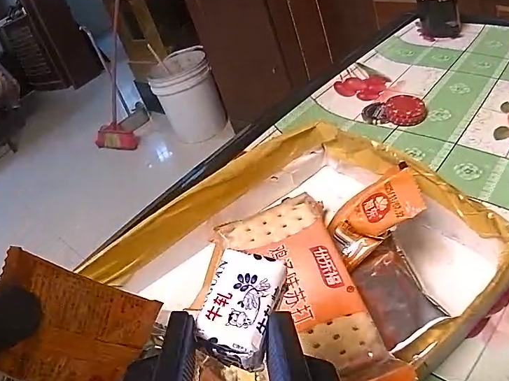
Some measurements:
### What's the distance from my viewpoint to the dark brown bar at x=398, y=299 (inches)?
It's 8.2 inches away.

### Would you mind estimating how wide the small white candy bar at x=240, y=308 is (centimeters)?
Best guess: 1.9 centimeters.

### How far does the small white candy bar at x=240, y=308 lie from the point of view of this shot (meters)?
Maybe 0.120 meters.

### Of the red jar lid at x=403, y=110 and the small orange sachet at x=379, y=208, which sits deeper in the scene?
My answer is the red jar lid.

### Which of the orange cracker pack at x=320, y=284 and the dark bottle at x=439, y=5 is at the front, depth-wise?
It looks like the orange cracker pack is nearer.

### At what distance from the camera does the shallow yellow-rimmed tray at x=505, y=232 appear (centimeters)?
Close to 20.2 centimeters.

